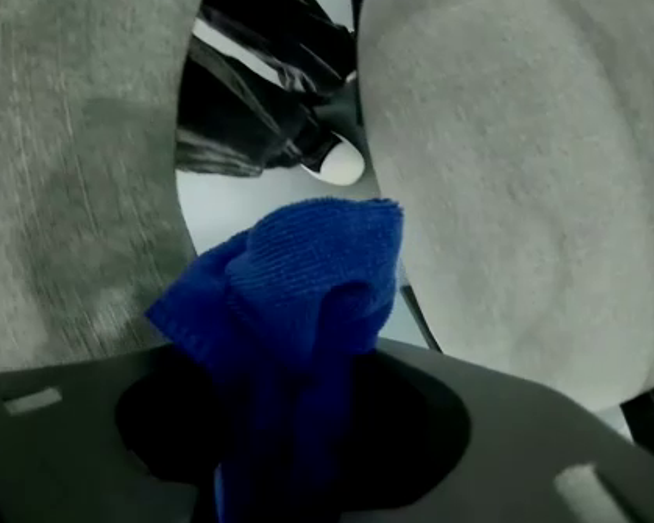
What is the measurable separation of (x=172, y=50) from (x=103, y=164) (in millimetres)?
68

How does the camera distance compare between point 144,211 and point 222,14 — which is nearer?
point 144,211

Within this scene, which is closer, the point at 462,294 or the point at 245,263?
the point at 245,263

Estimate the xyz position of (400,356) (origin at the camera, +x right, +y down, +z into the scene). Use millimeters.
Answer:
(26, 34, 82)

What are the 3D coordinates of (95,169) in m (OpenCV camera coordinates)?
(-0.088, -0.032, 0.061)

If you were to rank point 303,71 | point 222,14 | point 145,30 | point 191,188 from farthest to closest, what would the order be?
point 191,188 → point 303,71 → point 222,14 → point 145,30

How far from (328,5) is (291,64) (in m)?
0.418

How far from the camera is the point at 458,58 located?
11.2cm

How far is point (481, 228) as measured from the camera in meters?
0.142

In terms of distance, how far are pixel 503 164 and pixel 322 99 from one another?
1.685ft

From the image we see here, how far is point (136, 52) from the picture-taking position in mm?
58

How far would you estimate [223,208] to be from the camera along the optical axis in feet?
2.555

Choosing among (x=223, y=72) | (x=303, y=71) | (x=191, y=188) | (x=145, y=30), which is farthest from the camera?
(x=191, y=188)

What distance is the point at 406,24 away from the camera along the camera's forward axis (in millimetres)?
116

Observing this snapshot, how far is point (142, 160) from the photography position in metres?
0.077

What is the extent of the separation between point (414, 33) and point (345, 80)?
16.42 inches

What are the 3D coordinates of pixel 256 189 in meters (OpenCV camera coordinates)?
(-0.225, -0.229, 0.711)

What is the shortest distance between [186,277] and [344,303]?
2.13 inches

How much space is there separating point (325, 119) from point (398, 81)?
469mm

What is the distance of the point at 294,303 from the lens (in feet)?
0.222

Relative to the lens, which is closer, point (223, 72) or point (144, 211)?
point (144, 211)

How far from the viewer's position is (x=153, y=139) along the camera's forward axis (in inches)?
3.17

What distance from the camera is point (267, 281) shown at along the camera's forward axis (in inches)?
2.62
